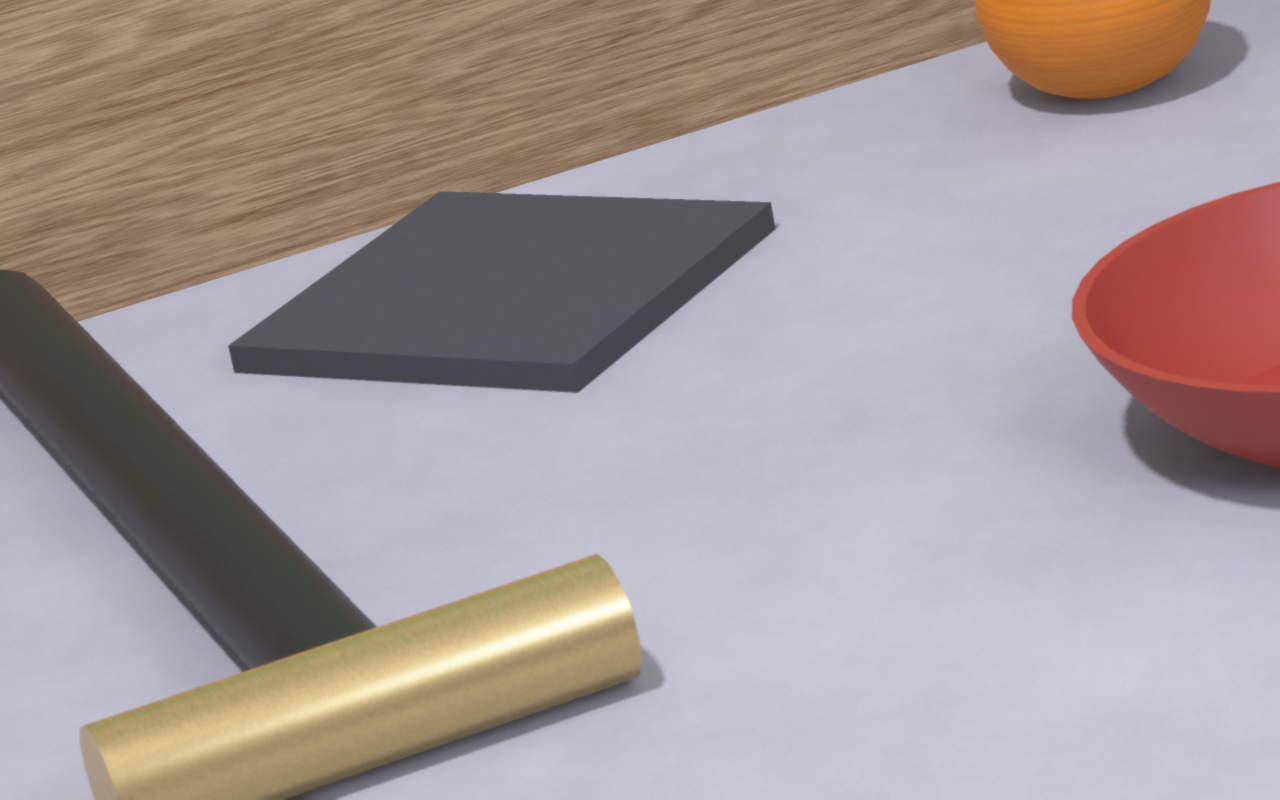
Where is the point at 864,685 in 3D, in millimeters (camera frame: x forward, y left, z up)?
(950, -45, -57)

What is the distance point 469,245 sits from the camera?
1201mm

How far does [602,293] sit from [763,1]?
0.514 metres

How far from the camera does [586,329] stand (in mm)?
1133

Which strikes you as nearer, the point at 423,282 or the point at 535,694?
the point at 535,694

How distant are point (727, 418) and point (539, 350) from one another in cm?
6.1

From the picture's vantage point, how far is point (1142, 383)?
3.237 ft

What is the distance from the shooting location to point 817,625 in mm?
979

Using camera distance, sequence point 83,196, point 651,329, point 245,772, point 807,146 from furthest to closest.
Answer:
point 83,196, point 807,146, point 651,329, point 245,772

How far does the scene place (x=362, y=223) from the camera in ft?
5.315

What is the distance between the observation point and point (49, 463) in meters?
1.136

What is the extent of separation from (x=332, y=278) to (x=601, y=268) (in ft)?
0.239

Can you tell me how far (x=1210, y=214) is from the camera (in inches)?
41.80

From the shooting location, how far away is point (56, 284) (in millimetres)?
1585

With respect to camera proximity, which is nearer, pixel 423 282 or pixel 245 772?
pixel 245 772

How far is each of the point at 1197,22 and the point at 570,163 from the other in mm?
452

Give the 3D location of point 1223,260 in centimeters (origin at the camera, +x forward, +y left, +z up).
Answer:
(106.0, -12.9, 3.1)

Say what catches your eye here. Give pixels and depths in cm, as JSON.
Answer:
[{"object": "tile", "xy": [504, 290], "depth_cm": 116.7}]
